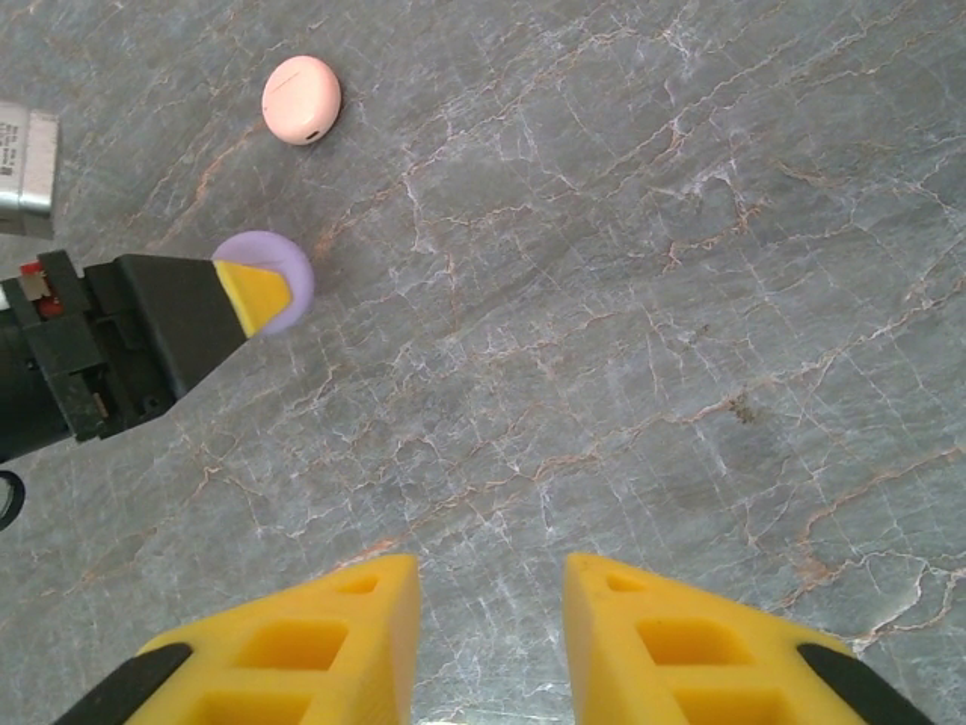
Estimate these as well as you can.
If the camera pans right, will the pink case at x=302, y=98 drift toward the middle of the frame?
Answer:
no
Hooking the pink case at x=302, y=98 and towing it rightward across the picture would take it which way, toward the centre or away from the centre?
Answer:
toward the centre
